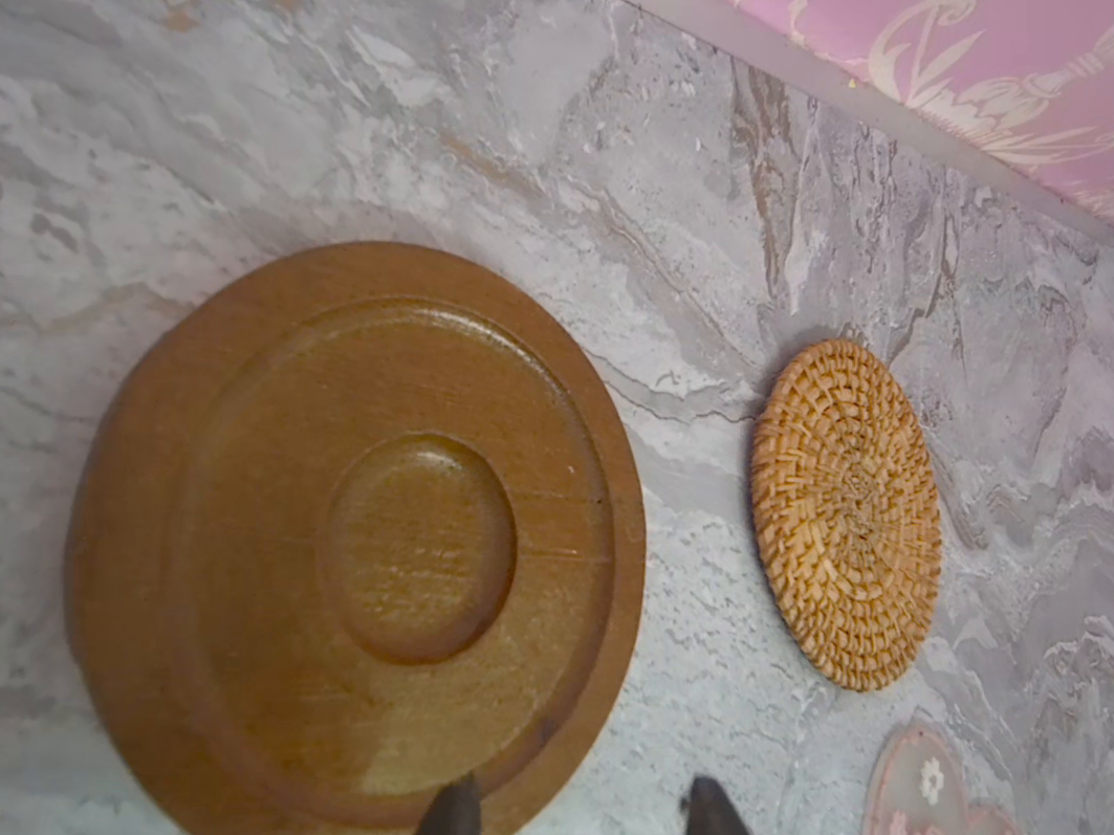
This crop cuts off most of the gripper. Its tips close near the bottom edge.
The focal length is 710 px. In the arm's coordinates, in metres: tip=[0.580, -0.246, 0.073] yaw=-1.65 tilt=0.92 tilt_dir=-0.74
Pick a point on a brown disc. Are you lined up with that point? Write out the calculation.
Brown disc: pixel (349, 548)
Going straight down, the gripper lands at: (421, 758)
Error right in the image ~ -0.016 m
Error up in the image ~ 0.035 m
Image right, in the arm's axes = (cos(yaw), sin(yaw)) = (cos(-1.65), sin(-1.65)) = (-0.079, -0.997)
Image up, in the arm's axes = (-sin(yaw), cos(yaw)) = (0.997, -0.079)
Move = error right * image right + error up * image up = -0.016 * (-0.079, -0.997) + 0.035 * (0.997, -0.079) = (0.036, 0.013) m
Target = tip + move = (0.580, -0.246) + (0.036, 0.013) = (0.616, -0.233) m
Length of the move = sqrt(0.036**2 + 0.013**2) = 0.038 m
Lined up (within 0.02 m)? 0.038 >= 0.02, so no
